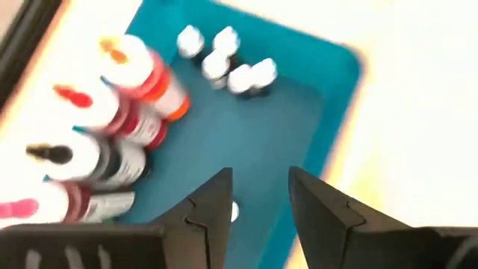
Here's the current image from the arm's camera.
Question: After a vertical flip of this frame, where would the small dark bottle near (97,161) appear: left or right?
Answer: left

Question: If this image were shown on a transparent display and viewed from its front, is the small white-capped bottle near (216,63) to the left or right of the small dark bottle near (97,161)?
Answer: right

